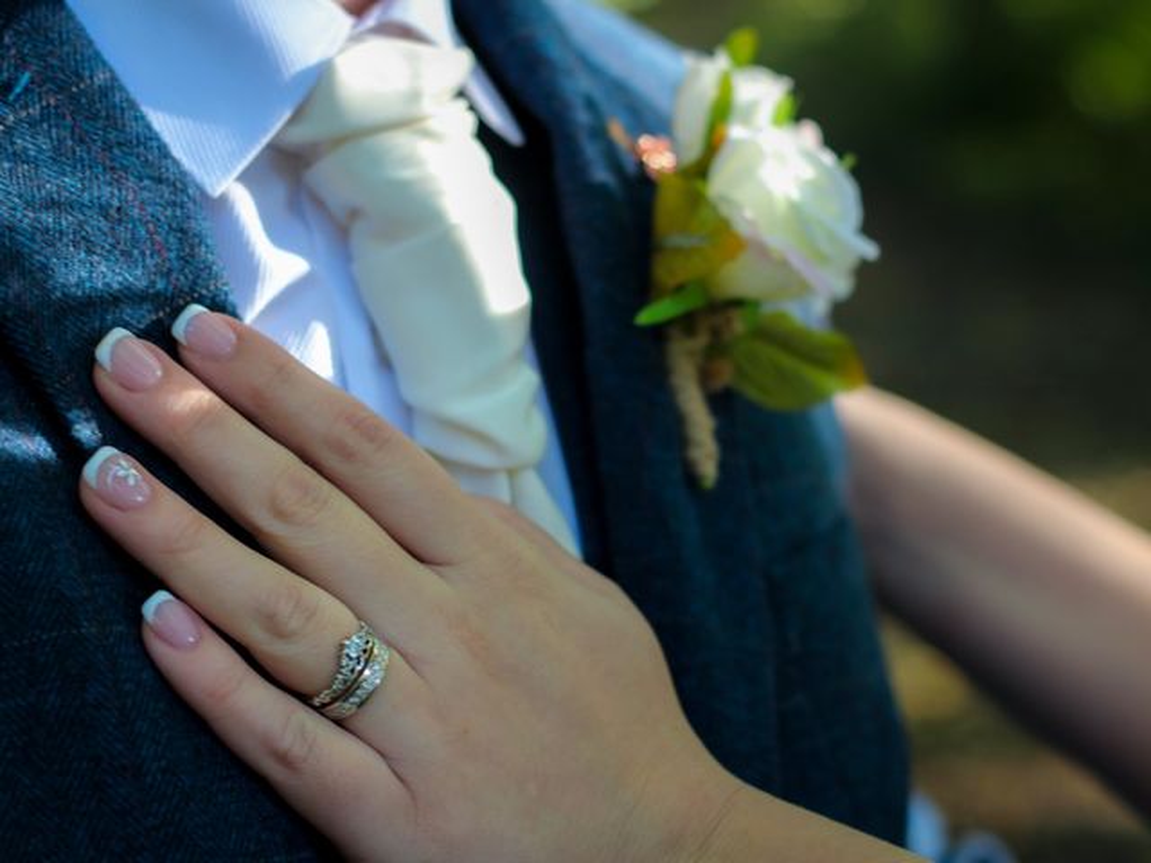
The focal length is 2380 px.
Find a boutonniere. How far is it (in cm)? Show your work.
Position in the image: (749, 247)
Edges: (713, 484), (738, 31)
Size in pixels = √((738 − 713)² + (484 − 31)²) = 454 px
True size ≈ 11.2 cm
Distance from the camera = focal length × true size / size in pixels = 2380 × 11.2 / 454 = 58.7 cm
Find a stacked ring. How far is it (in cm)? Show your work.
Position in the image: (355, 675)
Edges: (330, 718), (376, 637)
Size in pixels = √((376 − 330)² + (718 − 637)²) = 93 px
True size ≈ 1.9 cm
Distance from the camera = focal length × true size / size in pixels = 2380 × 1.9 / 93 = 48.6 cm
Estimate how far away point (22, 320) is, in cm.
47.9
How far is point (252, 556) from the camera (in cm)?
48.9
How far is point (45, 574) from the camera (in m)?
0.47
